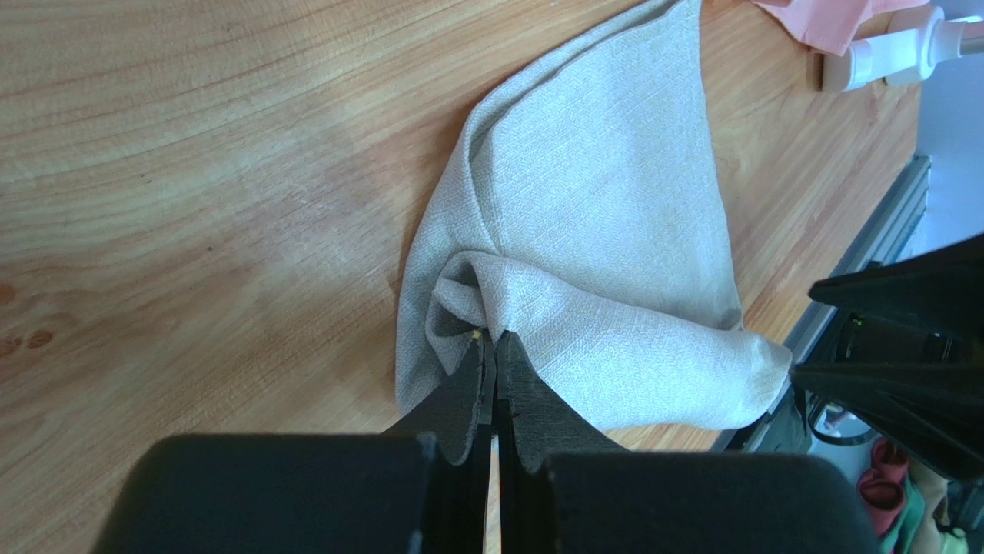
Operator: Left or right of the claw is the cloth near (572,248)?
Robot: right
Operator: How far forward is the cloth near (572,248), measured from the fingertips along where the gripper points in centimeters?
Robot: 5.6
